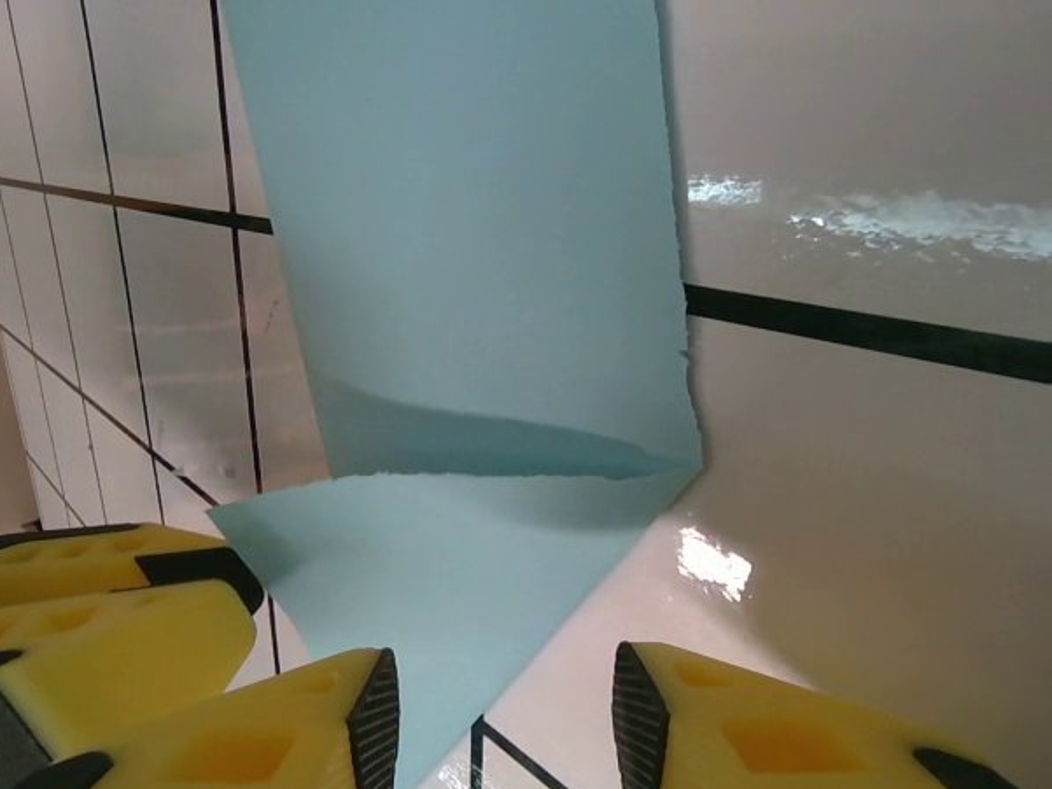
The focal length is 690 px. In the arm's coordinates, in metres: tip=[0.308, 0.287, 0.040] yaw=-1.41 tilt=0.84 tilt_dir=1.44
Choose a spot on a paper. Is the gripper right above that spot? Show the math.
Paper: at (466, 153)
Spot straight below the gripper: (637, 605)
Gap right in the image ≈ -0.035 m
Gap up in the image ≈ 0.073 m
Image right, in the arm's axes = (cos(yaw), sin(yaw)) = (cos(-1.41), sin(-1.41)) = (0.160, -0.987)
Image up, in the arm's axes = (-sin(yaw), cos(yaw)) = (0.987, 0.160)
Move = gap right × image right + gap up × image up = -0.035 × (0.160, -0.987) + 0.073 × (0.987, 0.160) = (0.066, 0.046) m
New position = tip + move = (0.308, 0.287) + (0.066, 0.046) = (0.374, 0.333) m
Distance to move = √(0.066² + 0.046²) = 0.080 m
Lined up (within 0.02 m)? 0.080 ≥ 0.02, so no
